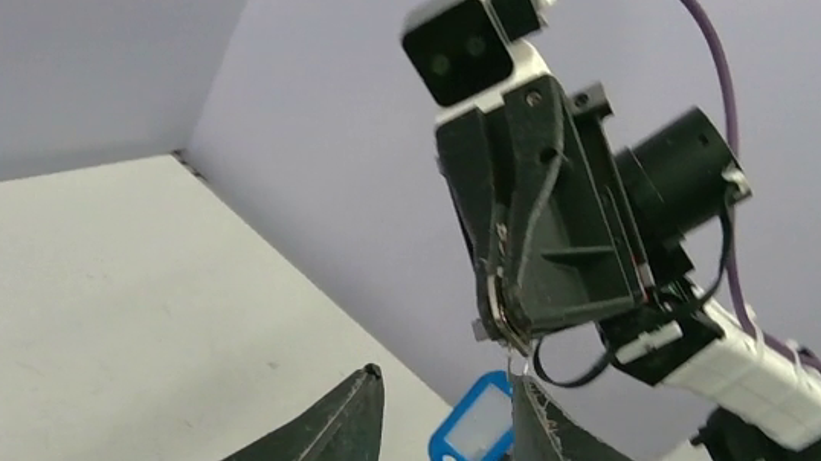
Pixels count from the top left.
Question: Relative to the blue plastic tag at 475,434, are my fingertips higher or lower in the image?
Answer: higher

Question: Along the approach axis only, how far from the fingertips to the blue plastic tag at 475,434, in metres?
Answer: 0.013

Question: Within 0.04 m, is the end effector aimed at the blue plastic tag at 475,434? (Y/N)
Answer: N

